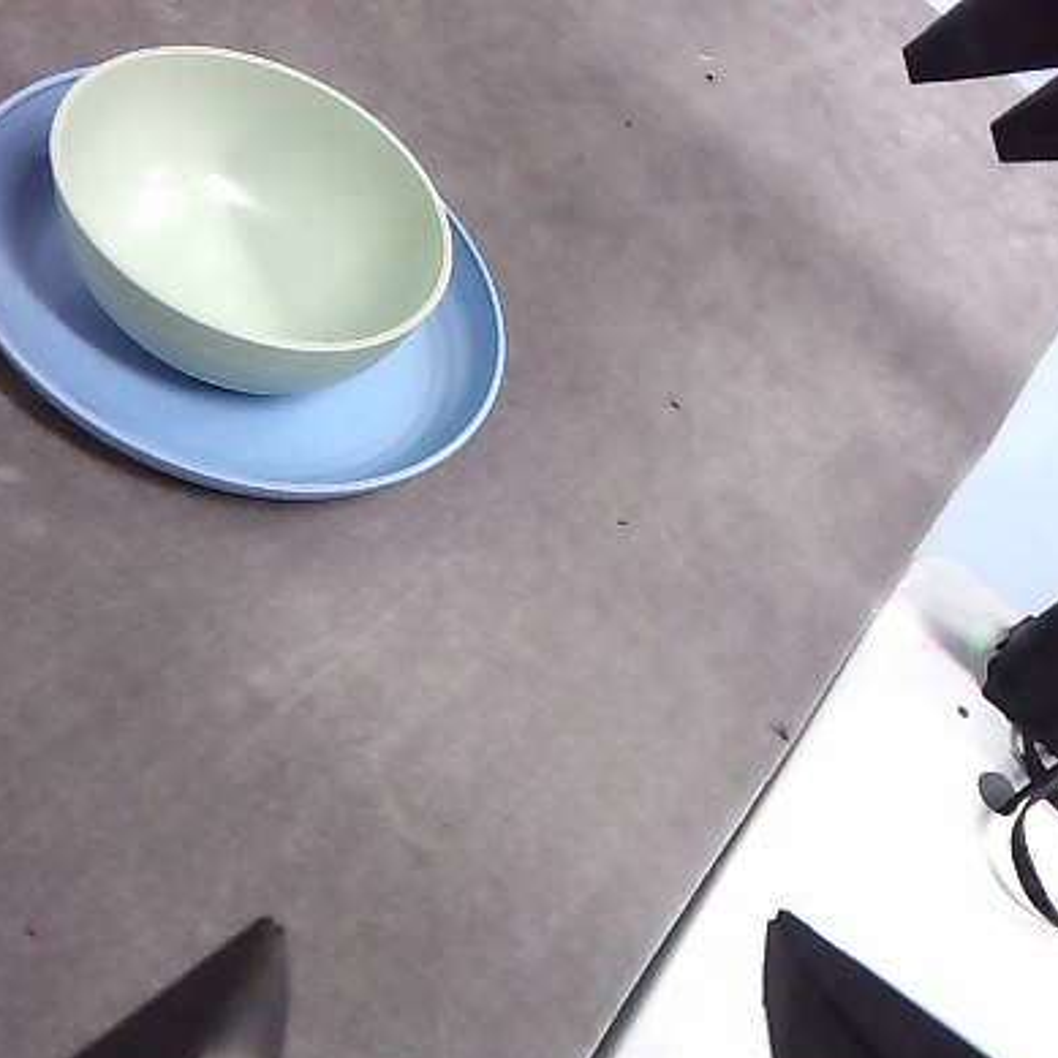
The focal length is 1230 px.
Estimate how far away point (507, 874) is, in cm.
40.5
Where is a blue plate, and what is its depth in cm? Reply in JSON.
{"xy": [379, 428], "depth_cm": 46.8}
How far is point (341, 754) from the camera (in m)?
0.400
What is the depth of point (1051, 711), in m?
0.514
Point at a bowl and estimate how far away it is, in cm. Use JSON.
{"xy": [251, 224], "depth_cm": 49.0}
